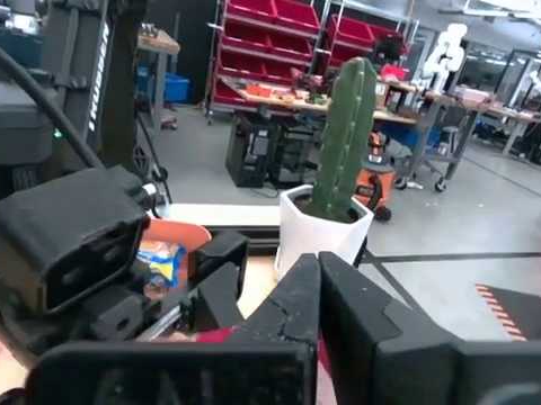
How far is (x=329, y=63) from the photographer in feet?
14.54

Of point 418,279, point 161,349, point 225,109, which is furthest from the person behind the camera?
point 225,109

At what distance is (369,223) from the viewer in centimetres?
53.3

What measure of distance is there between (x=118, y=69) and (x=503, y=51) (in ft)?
19.51

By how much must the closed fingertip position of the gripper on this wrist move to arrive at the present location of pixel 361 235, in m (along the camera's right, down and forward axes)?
(0.120, 0.030, 0.420)

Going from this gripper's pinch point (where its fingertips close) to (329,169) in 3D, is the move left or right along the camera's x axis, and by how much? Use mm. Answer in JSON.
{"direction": "right", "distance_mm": 71}

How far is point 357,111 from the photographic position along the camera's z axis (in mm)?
480

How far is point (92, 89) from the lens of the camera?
28.1cm

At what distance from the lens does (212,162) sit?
3288mm

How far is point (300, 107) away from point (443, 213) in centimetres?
164.4

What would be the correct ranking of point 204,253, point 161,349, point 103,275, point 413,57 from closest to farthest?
point 161,349 < point 103,275 < point 204,253 < point 413,57

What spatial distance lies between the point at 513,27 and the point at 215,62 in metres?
4.11

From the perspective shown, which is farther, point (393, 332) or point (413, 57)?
point (413, 57)

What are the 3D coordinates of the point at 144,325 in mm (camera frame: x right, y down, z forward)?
(-62, 61, 179)

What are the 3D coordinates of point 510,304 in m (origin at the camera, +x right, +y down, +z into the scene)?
(1.453, 0.619, 2.149)

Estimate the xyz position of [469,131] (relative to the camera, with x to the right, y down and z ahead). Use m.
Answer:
(2.042, -0.734, 3.665)

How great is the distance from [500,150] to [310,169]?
4345mm

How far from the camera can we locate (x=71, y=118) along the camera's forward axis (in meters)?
0.27

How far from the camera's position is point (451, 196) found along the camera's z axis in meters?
3.77

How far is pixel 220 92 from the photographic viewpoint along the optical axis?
4123 millimetres

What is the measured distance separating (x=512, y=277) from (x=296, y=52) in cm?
317.7

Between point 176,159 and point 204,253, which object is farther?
point 176,159

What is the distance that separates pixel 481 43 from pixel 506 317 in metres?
4.31

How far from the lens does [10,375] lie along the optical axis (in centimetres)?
36.2

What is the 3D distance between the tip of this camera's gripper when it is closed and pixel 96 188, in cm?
9.7

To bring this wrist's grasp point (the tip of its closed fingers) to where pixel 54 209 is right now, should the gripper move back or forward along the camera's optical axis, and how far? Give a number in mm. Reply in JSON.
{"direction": "forward", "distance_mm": 29}

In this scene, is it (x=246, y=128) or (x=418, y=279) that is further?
(x=246, y=128)
